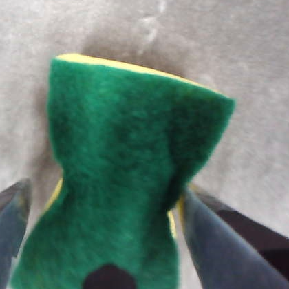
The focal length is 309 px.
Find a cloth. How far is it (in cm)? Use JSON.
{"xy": [120, 189], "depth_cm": 11.3}
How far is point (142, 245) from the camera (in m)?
0.117
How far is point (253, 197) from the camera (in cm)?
14.8
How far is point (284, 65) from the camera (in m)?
0.143
